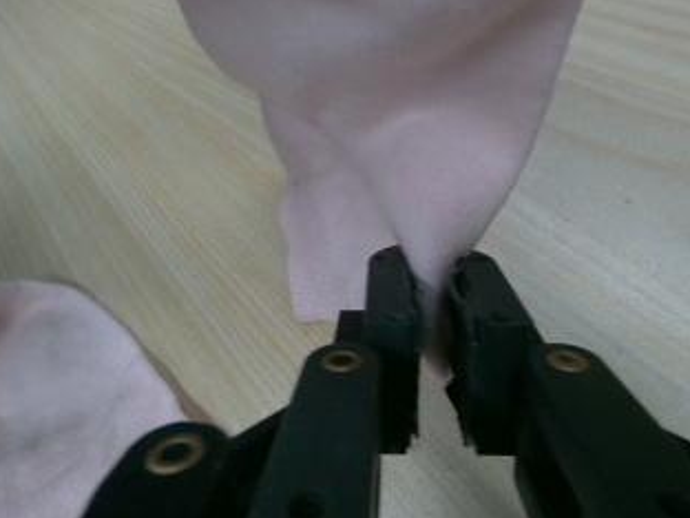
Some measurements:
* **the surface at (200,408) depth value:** 14.6 centimetres
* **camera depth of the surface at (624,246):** 11.6 centimetres
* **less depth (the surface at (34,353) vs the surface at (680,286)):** the surface at (680,286)
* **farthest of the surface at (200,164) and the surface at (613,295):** the surface at (200,164)
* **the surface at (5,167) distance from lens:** 25.6 centimetres
